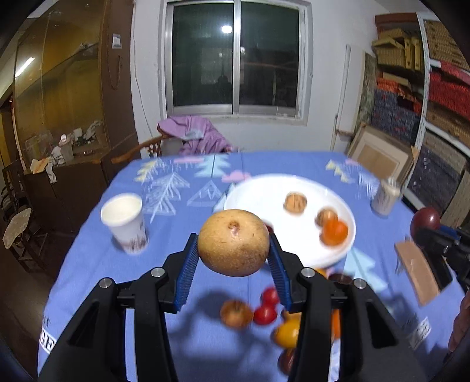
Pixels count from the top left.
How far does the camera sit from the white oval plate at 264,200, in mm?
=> Maybe 386 mm.
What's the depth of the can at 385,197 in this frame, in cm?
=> About 32.1 cm.
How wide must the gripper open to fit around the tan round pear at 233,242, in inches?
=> Close to 1.7 in.
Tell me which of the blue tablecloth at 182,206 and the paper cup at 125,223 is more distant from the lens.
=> The more distant is the blue tablecloth.
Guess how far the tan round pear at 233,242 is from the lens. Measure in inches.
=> Close to 3.7 in.
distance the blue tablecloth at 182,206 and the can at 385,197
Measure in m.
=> Best guess: 0.481 m.
